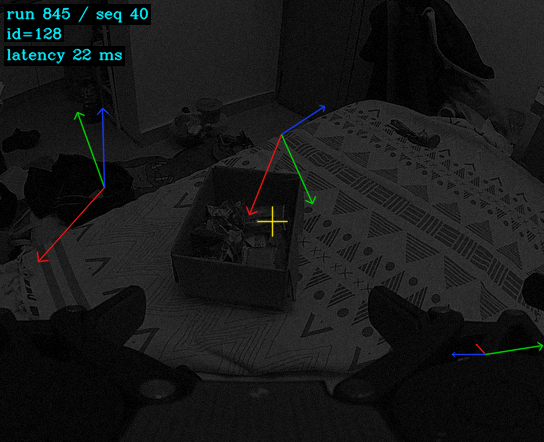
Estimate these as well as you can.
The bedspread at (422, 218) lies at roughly 63.6 cm from the camera.
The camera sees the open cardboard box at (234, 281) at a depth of 43.7 cm.
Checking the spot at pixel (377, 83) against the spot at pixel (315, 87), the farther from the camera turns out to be the spot at pixel (315, 87).
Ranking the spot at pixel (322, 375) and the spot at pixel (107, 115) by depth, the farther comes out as the spot at pixel (107, 115).
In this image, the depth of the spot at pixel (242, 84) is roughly 183.5 cm.
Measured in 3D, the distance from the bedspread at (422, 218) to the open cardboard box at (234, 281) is 40.9 cm.
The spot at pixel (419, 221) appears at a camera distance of 63.0 cm.
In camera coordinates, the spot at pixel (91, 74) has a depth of 161.4 cm.
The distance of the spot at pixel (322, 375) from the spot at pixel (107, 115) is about 185.5 cm.
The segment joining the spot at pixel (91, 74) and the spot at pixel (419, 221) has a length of 183.7 cm.
